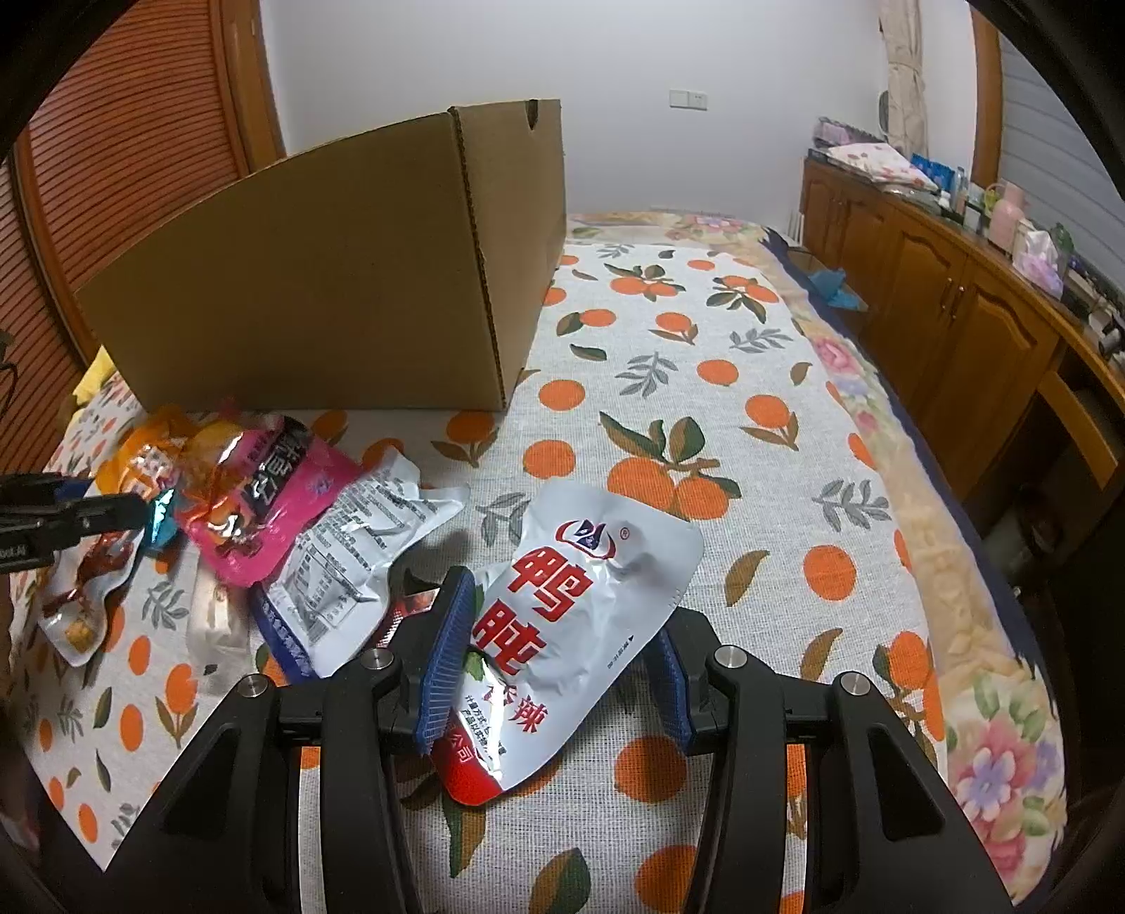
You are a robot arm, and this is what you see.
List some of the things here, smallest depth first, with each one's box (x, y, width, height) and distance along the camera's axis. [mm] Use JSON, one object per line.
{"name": "clear plastic packet", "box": [432, 480, 271, 326], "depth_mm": 97}
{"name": "clear plastic packet", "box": [186, 562, 64, 133], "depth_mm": 106}
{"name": "clear plastic packet", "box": [250, 448, 219, 233], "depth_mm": 114}
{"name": "brown cardboard box", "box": [78, 100, 487, 310], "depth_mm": 128}
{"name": "clear plastic packet", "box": [174, 416, 187, 171], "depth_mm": 136}
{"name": "brown cardboard box", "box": [788, 248, 82, 89], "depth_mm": 1237}

